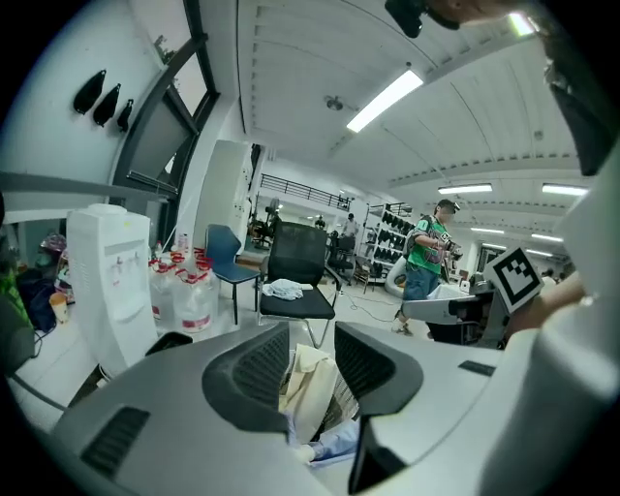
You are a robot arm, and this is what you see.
(1) Say which is nearer to the lens: the spot at [356, 227] or the cream garment at [312, 384].
Solution: the cream garment at [312, 384]
(2) Find the distance between the spot at [264, 143] and the camera. A rough figure will do.
Solution: 2.6 meters
(3) From this vantage point, how far off is the spot at [330, 350]? A rough figure will do.
Solution: 1.1 meters
(4) Depth reading at the spot at [186, 278]? A rough figure will do.
Solution: 0.7 meters
(5) Estimate depth: the spot at [193, 162]. A rough figure will do.
Solution: 1.3 meters
(6) Are the camera and the spot at [223, 255] separated by more than 0.6 meters? Return a boolean.
Solution: true
(7) Estimate how far from the lens the spot at [375, 179] is. A rough figure will do.
Solution: 3.8 meters
(8) Kindly provide the distance between the spot at [356, 227] and the cream garment at [312, 384]. A rough figure will do.
Solution: 4.0 meters
